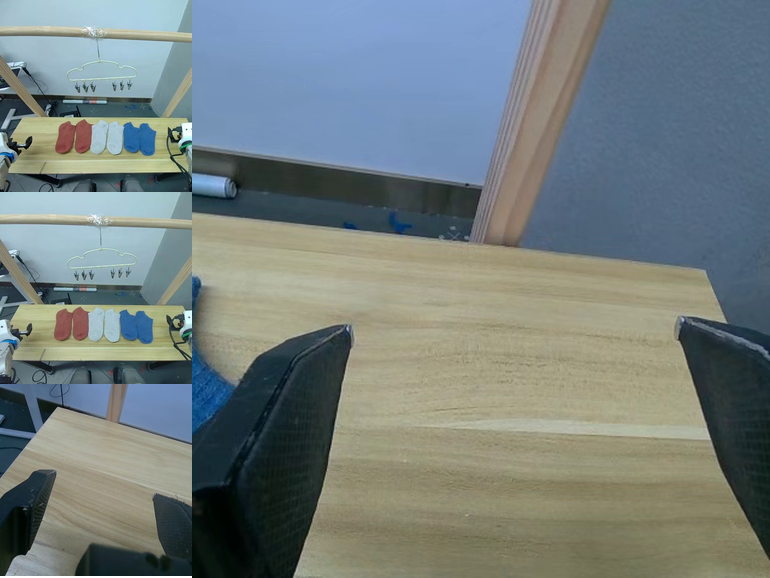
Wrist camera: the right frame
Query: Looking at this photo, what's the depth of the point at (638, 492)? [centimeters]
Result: Its depth is about 15.7 centimeters.
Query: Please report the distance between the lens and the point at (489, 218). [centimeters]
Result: About 25.3 centimeters.
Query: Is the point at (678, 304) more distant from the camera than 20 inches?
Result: no
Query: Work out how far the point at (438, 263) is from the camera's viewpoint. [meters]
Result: Roughly 0.208 meters.
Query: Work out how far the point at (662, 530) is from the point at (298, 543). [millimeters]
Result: Around 122 millimeters, point to point.
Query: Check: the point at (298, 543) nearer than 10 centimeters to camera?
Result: yes
